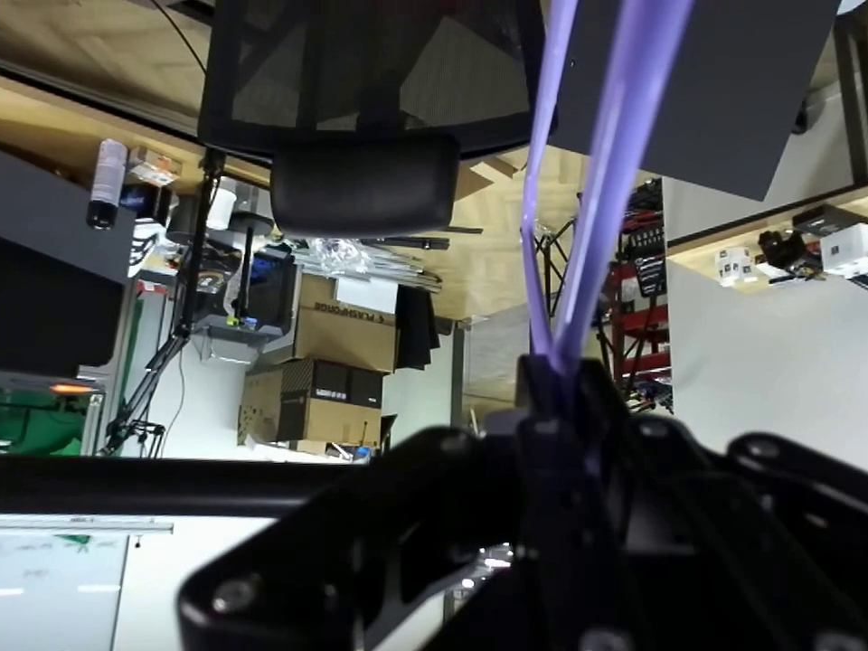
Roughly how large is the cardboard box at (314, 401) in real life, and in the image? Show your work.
Physical span ≈ 88.7 cm
Edge pixels: (242, 401), (381, 402)
Span in the image = sqrt((381 - 242)^2 + (402 - 401)^2) = 139 px
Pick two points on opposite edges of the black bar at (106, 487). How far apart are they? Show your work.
Physical span ≈ 2.0 cm
Edge pixels: (106, 513), (107, 458)
Span in the image = sqrt((107 - 106)^2 + (513 - 458)^2) = 55 px
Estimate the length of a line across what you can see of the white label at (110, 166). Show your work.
Physical span ≈ 12.8 cm
Edge pixels: (104, 201), (115, 141)
Span in the image = sqrt((115 - 104)^2 + (201 - 141)^2) = 61 px
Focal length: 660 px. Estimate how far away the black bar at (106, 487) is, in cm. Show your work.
Depth = focal length * physical span / span in the image = 660 * 2.0 / 55 = 24.0 cm
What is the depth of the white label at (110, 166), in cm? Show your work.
Depth = focal length * physical span / span in the image = 660 * 12.8 / 61 = 138.5 cm
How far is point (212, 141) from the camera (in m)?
1.00
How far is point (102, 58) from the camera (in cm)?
229.0
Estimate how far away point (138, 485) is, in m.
0.24
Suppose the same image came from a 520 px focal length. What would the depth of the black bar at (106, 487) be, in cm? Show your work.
Depth = focal length * physical span / span in the image = 520 * 2.0 / 55 = 18.9 cm
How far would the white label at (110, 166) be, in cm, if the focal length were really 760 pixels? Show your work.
Depth = focal length * physical span / span in the image = 760 * 12.8 / 61 = 159.5 cm
